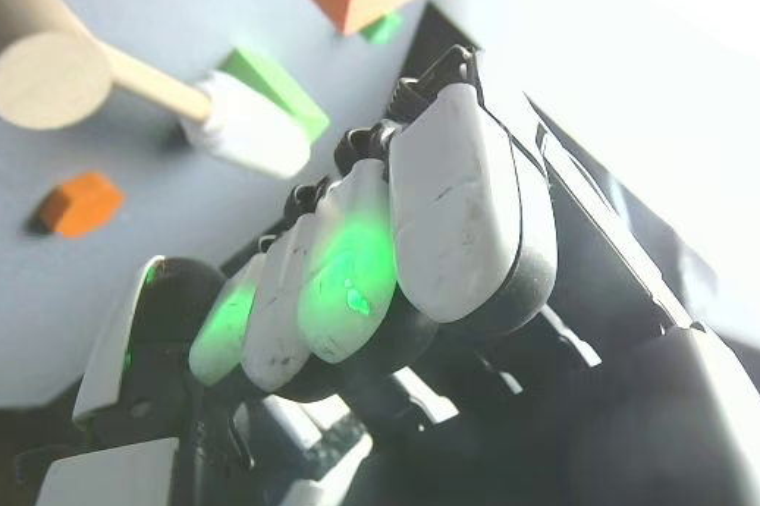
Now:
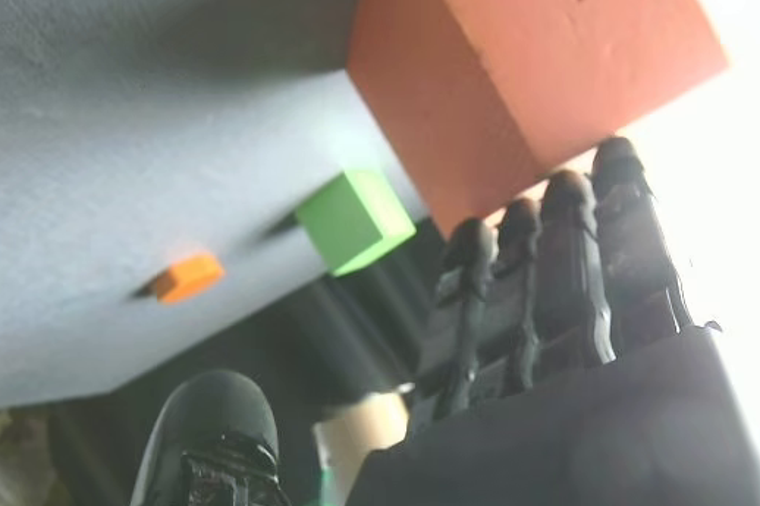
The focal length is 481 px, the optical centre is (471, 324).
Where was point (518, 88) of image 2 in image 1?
out of view
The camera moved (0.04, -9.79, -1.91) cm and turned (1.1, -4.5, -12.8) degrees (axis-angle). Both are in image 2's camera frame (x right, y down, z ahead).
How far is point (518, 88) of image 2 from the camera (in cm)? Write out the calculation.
Same point in image 1: out of view, so can't triangulate
Depth by eye ≈ 15.3 cm
